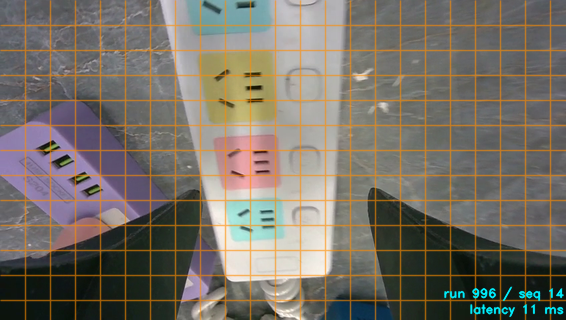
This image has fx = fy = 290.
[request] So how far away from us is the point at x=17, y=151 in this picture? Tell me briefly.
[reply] About 5.9 in from the camera.
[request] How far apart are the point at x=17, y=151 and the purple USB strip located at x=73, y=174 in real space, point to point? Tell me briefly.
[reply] Estimated: 1.1 in.
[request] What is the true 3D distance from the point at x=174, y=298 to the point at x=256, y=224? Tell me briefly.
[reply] Roughly 3.0 in in a straight line.
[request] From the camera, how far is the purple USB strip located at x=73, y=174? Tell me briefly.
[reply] About 6.2 in.
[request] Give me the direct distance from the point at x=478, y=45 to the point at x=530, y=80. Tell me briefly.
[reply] About 1.7 in apart.
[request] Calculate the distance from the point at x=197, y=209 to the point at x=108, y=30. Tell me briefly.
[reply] 4.1 in or so.
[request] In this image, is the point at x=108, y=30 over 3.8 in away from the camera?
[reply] Yes
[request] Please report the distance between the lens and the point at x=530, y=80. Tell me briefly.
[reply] 6.7 in.
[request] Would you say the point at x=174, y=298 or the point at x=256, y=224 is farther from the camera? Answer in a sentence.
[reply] The point at x=256, y=224 is further.
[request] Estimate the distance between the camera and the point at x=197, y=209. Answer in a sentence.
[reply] That's 5.6 in.
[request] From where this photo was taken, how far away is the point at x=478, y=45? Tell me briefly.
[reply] 6.3 in, roughly.
